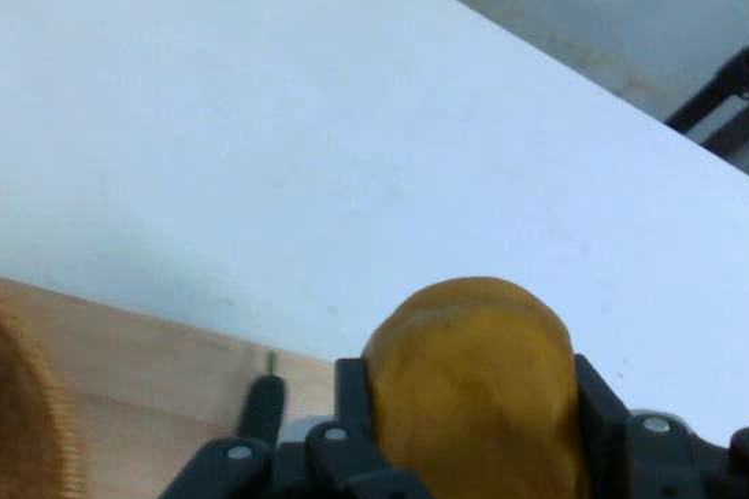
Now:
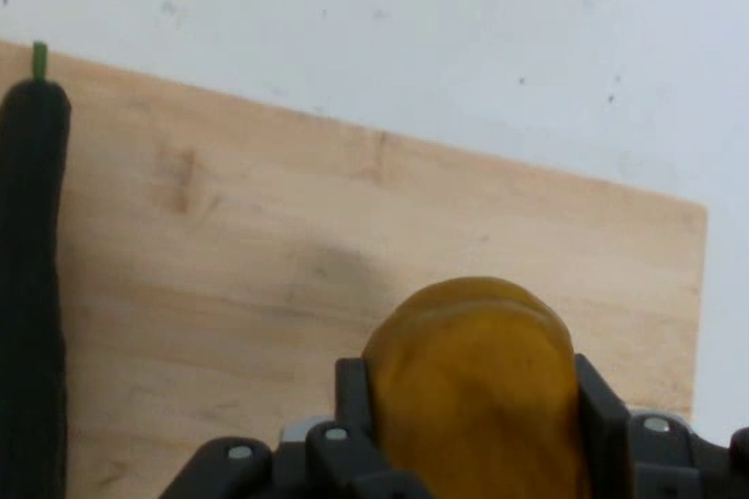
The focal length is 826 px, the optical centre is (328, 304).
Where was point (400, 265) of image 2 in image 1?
hidden
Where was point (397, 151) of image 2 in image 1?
hidden
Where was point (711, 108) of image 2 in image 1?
[696, 384]
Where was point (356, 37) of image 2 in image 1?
hidden
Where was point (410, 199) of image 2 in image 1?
hidden
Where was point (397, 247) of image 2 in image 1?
hidden
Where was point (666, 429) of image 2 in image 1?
on the gripper
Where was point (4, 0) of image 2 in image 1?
[235, 308]
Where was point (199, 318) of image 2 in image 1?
out of view
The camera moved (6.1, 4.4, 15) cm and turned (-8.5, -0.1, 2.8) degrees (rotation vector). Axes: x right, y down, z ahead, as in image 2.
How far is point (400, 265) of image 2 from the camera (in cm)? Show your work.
Match in image 1: hidden, so can't triangulate
Depth by eye ≈ 28.7 cm
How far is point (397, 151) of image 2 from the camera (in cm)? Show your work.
Match in image 1: hidden, so can't triangulate
Depth by eye ≈ 29.6 cm
